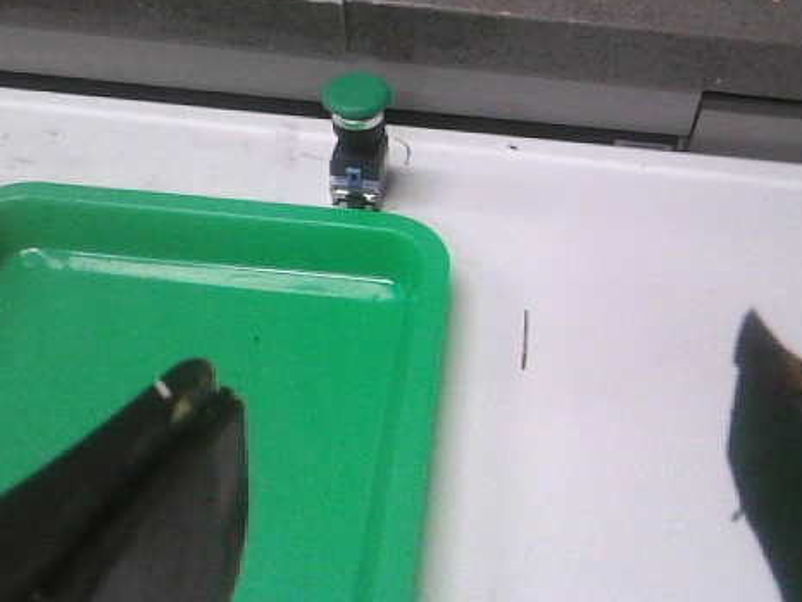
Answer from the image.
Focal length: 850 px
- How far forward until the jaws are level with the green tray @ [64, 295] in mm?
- 296 mm
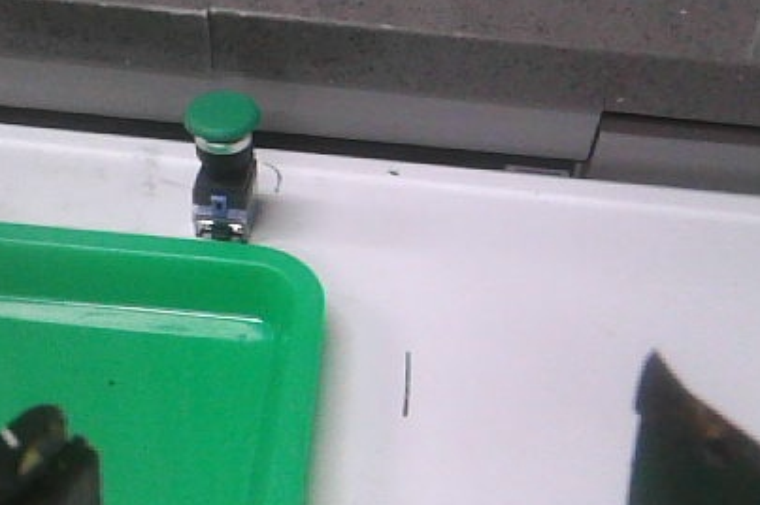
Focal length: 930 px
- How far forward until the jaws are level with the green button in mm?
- 357 mm
